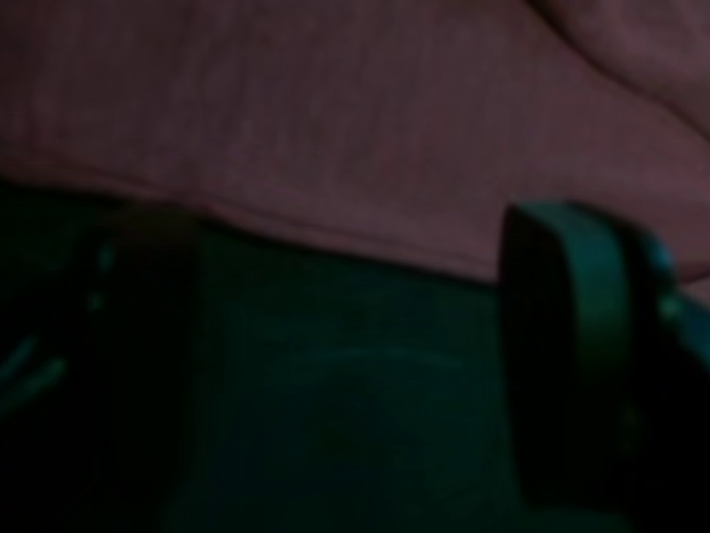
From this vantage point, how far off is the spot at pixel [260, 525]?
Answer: I'd estimate 0.165 metres.
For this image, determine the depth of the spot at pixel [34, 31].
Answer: The camera is 0.137 metres from the spot at pixel [34, 31].
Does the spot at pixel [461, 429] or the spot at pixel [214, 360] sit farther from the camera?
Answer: the spot at pixel [461, 429]
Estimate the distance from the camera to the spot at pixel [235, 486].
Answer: Maybe 0.162 metres.
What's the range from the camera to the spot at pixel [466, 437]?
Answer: It's 0.198 metres away.
